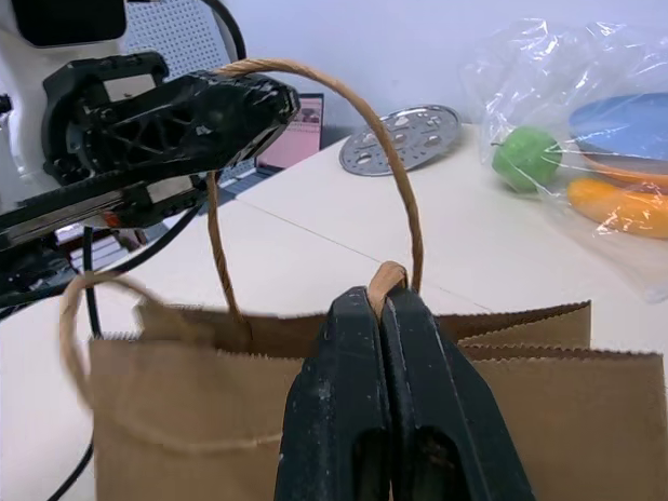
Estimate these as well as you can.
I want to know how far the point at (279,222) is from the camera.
609 millimeters.
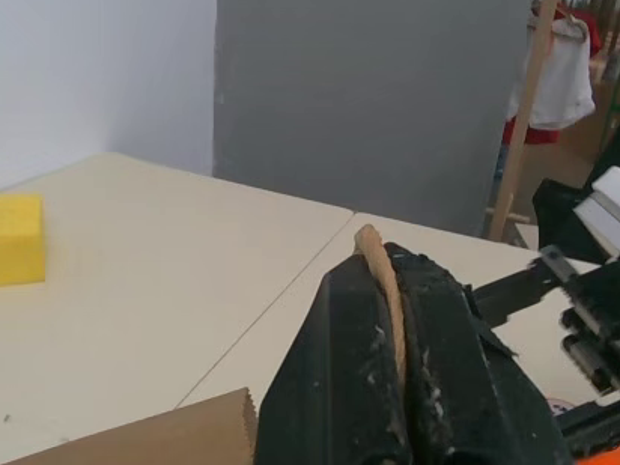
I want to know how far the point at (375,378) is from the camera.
62 millimeters.
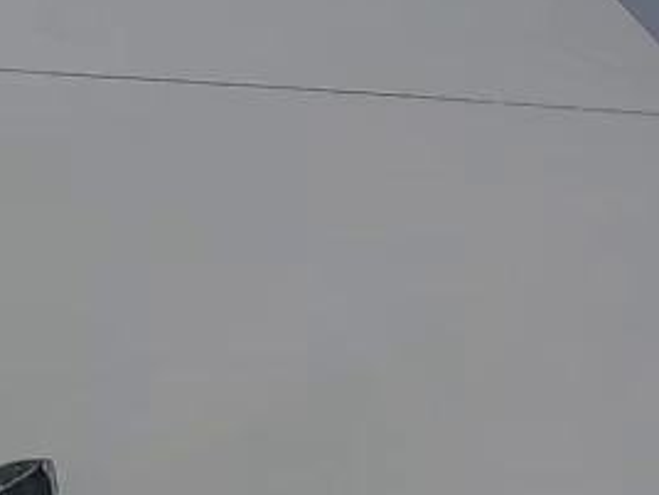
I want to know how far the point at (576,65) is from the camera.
341 millimeters.
